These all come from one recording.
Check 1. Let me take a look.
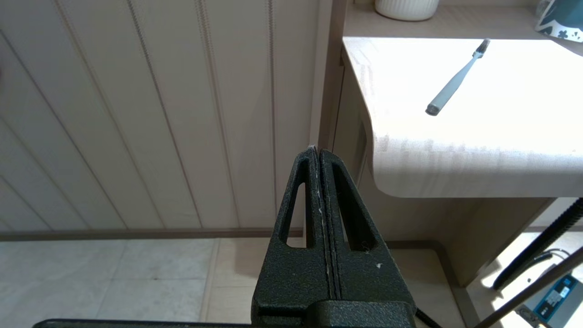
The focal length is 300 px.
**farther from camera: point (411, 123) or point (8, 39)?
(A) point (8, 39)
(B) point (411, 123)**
A

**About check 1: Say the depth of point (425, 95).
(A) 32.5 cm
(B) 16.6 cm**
A

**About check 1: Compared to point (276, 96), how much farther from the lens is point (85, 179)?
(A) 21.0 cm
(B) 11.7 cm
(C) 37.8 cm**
A

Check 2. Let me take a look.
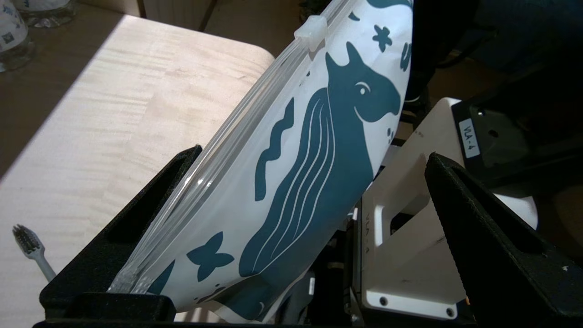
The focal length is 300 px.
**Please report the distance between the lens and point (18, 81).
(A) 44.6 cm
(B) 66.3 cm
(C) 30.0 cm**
C

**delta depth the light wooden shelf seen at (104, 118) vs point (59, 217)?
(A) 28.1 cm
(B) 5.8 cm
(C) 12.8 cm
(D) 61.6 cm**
B

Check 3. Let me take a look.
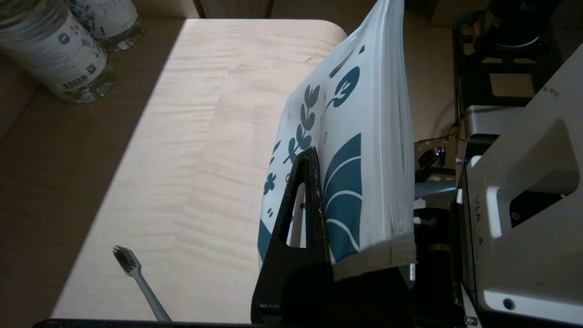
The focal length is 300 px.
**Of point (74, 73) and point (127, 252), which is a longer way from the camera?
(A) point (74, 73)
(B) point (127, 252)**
A

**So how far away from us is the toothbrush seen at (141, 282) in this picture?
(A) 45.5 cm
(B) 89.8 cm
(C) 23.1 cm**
C

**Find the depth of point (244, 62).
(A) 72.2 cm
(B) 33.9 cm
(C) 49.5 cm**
B

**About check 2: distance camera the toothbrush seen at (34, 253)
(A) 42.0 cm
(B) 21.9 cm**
B

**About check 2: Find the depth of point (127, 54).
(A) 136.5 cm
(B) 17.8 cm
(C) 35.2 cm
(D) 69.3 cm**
C

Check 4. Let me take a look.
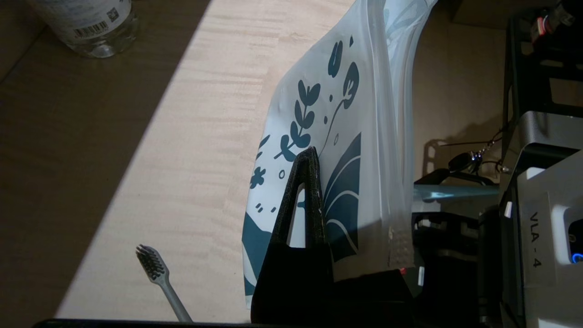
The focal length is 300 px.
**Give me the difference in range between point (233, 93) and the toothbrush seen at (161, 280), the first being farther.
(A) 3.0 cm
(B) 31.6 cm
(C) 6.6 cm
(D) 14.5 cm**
C

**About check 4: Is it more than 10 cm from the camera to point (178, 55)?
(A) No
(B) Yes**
B

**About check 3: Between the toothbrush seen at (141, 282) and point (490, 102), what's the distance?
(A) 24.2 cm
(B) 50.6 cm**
B

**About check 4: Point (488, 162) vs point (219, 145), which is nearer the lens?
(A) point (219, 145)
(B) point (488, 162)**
A

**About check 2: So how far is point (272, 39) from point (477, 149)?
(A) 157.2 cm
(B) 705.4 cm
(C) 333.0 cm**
A

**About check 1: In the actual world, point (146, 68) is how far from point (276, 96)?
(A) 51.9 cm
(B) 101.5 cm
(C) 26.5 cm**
C

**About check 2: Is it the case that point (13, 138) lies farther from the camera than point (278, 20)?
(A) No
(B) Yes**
A

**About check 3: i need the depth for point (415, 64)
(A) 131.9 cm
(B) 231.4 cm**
A

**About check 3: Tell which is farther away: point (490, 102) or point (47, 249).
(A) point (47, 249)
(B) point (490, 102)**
B

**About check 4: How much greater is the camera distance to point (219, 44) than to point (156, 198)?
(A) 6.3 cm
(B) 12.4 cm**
A

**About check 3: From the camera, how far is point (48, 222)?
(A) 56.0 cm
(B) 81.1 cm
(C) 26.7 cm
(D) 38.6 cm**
C

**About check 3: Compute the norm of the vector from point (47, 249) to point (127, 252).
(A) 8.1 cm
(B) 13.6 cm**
A

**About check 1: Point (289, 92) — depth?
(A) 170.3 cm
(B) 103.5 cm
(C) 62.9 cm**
C

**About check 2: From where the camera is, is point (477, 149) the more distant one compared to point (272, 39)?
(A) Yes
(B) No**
B

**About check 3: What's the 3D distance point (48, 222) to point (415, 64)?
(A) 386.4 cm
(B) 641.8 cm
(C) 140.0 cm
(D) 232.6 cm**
C

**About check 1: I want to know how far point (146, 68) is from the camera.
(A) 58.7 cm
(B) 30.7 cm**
A

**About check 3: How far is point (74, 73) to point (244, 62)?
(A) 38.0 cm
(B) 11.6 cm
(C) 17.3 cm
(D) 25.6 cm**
C

